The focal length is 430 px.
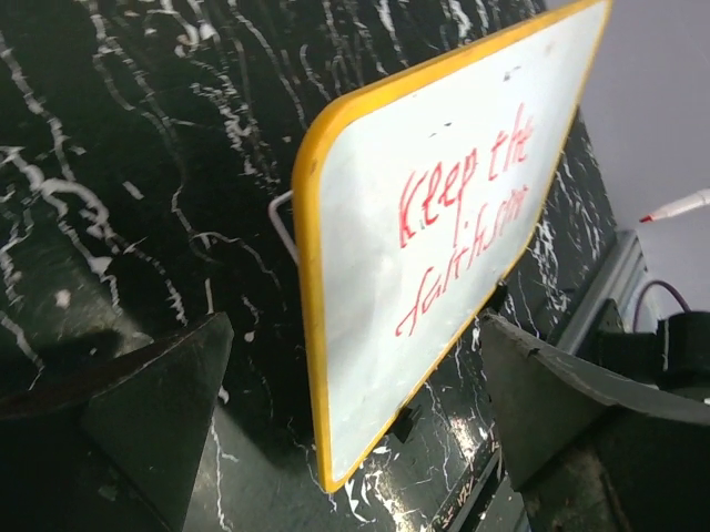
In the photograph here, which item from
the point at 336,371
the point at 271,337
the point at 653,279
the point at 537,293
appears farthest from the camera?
the point at 653,279

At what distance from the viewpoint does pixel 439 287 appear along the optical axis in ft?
0.782

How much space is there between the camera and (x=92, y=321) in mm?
190

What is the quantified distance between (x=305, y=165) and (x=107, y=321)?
0.470 ft

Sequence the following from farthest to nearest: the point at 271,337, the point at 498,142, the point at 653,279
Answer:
1. the point at 653,279
2. the point at 271,337
3. the point at 498,142

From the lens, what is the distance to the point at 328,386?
16.8cm

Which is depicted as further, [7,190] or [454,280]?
[454,280]

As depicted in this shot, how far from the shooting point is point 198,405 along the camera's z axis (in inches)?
4.68

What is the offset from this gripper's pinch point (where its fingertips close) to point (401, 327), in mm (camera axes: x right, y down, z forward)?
(24, 9, 63)

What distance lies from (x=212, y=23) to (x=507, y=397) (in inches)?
10.05

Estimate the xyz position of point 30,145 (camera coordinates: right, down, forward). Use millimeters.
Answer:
(-140, -53, 183)

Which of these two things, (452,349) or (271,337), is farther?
(452,349)

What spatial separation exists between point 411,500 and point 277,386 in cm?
14.0

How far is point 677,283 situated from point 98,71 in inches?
34.32

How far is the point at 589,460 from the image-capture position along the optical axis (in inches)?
2.93

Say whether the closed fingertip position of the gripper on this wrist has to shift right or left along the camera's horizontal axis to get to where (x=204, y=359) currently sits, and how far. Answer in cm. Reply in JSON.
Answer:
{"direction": "left", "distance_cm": 4.1}

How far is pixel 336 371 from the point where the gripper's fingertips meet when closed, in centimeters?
2.9

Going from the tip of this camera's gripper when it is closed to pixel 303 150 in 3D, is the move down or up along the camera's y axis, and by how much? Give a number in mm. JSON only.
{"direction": "up", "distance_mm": 48}

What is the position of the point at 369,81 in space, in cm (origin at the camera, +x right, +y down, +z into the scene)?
(1.0, -14.7, 33.5)

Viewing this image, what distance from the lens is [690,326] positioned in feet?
1.487

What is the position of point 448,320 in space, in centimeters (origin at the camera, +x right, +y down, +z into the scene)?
(6.1, 3.4, 28.7)

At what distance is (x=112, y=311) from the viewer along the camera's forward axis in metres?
0.196

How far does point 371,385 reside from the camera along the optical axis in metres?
0.211

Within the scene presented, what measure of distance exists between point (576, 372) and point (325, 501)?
21.0 centimetres

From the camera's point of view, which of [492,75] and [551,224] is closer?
[492,75]

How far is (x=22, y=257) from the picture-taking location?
17.6 cm

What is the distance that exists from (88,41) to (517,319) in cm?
40.4
